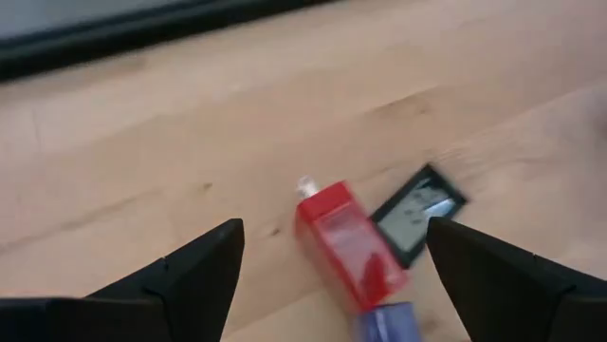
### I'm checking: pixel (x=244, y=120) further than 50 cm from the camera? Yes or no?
No

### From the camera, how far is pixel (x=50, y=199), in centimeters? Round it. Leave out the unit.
18

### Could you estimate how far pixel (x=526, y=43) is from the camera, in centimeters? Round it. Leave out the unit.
26

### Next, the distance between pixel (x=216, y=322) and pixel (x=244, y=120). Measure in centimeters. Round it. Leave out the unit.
15

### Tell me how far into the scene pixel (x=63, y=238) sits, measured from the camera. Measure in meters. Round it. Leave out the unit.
0.17

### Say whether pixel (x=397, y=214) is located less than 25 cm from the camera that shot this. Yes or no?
Yes

